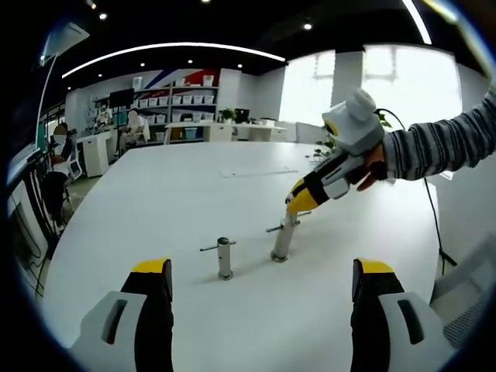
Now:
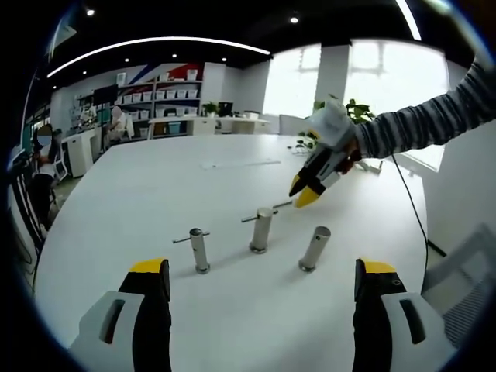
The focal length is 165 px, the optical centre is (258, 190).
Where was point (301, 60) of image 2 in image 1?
[316, 66]
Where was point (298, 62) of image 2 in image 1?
[313, 69]
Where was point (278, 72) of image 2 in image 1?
[294, 79]
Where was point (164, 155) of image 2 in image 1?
[183, 161]
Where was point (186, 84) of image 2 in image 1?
[202, 89]
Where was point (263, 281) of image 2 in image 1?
[283, 288]
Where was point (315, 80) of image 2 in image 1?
[330, 87]
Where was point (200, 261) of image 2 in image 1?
[223, 268]
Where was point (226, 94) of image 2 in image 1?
[242, 101]
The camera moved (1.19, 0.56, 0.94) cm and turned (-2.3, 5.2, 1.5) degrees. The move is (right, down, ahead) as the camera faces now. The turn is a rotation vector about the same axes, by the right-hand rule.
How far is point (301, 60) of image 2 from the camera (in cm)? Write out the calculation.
In image 1: (316, 66)
Lens distortion: too large to triangulate
Depth: about 281.7 cm
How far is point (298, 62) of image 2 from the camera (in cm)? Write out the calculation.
In image 1: (313, 69)
Lens distortion: too large to triangulate
Depth: about 289.5 cm
